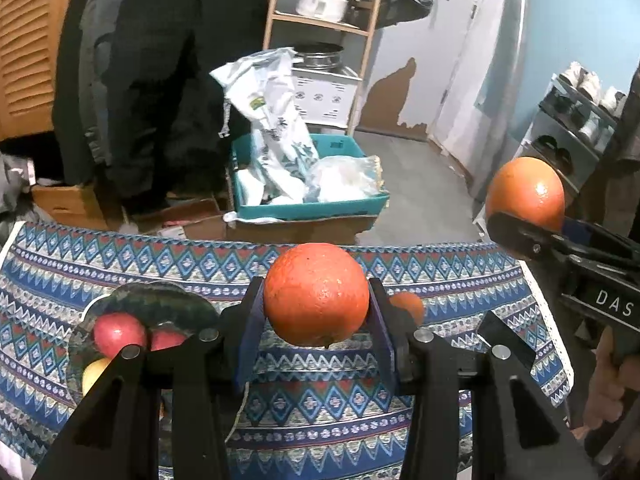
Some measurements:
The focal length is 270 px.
**Question:** As seen in the frame, should the patterned cloth at column 319, row 420 be carried up or down to reach the reddish orange at column 316, row 289?
**Answer:** up

**Question:** To be at the patterned cloth at column 319, row 420, must the reddish orange at column 316, row 289 go farther from the camera or closer to it?
**Answer:** farther

**Question:** I'm curious, is the reddish orange at column 316, row 289 wider than 7 cm? (Y/N)
**Answer:** N.

